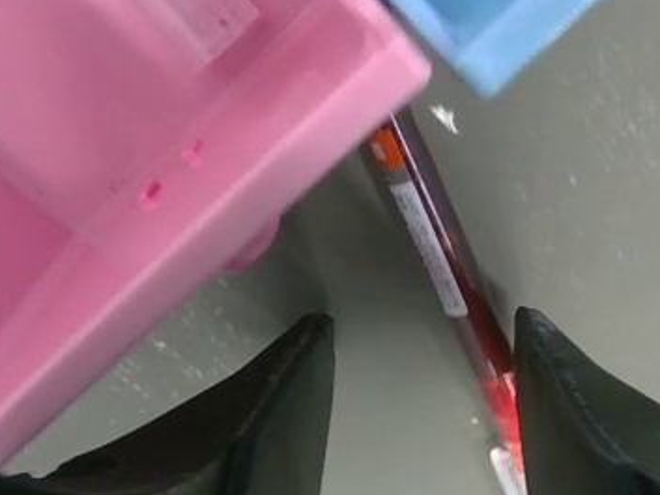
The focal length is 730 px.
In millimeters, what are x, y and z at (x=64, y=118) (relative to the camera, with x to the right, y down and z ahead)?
(-46, -22, 132)

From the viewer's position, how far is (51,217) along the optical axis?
13.9 cm

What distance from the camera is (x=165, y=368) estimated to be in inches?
6.12

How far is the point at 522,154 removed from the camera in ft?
0.451

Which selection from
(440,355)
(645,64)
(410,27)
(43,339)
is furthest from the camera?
(440,355)

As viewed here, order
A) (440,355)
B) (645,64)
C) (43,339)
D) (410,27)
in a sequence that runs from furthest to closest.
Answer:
(440,355)
(645,64)
(43,339)
(410,27)

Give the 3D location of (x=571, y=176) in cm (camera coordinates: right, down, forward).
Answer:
(4.7, -1.4, 13.9)

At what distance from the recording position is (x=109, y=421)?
0.526 ft

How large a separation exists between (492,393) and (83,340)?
4.18 inches

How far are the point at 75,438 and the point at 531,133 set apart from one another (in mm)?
114

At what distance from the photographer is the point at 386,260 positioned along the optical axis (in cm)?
14.6

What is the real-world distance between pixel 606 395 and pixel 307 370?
4.9cm

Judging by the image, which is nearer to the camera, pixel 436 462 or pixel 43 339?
pixel 43 339

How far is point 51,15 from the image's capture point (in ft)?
0.408

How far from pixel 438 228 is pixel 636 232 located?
0.043 meters

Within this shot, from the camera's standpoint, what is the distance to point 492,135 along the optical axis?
0.136m

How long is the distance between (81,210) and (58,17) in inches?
1.35

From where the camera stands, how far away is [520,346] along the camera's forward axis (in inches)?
5.16

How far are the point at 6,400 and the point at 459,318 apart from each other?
93 mm

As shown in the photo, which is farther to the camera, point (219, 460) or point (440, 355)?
point (440, 355)

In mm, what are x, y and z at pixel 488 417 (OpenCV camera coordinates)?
(36, 38, 162)

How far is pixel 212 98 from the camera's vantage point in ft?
0.422

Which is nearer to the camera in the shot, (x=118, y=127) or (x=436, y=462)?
(x=118, y=127)
